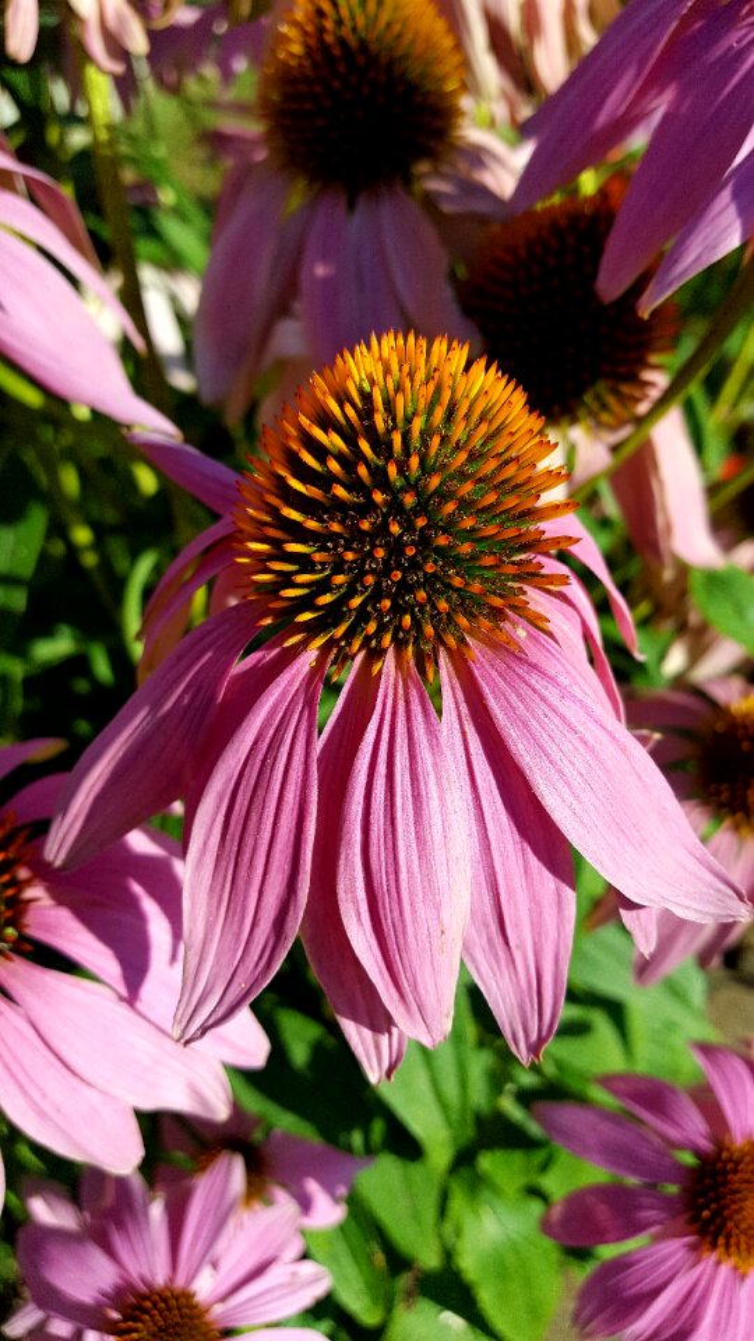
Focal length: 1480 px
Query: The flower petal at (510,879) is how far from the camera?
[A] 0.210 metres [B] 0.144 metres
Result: B
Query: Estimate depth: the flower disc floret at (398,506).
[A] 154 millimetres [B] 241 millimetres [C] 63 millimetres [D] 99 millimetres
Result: A
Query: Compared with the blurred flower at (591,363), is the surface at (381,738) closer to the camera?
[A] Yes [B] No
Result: A
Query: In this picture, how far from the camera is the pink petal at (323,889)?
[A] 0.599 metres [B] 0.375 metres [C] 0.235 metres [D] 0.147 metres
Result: D
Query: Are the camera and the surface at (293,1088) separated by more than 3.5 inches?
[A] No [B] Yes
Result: B
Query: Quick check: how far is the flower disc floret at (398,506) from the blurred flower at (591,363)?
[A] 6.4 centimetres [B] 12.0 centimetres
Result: A
